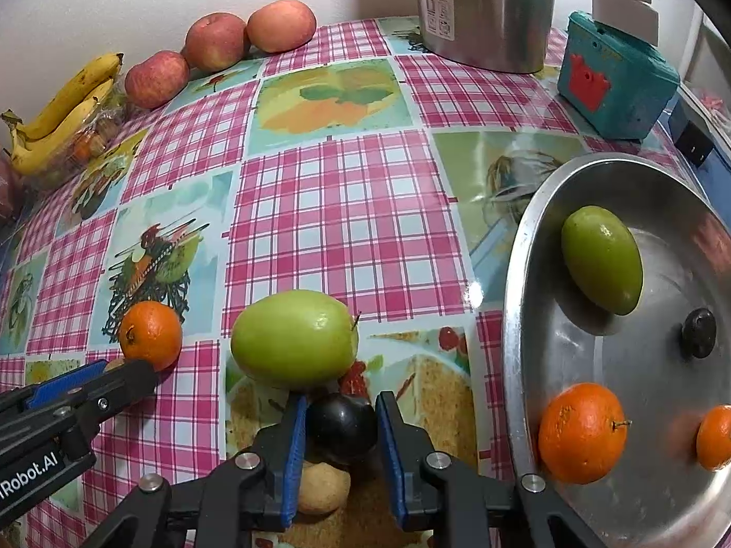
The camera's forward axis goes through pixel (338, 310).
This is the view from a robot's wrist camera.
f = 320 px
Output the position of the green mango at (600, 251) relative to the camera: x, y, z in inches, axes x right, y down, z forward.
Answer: [4.4, -1.1, 3.9]
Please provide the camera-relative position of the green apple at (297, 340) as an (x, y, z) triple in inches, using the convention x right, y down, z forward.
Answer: [-0.5, 0.3, 4.3]
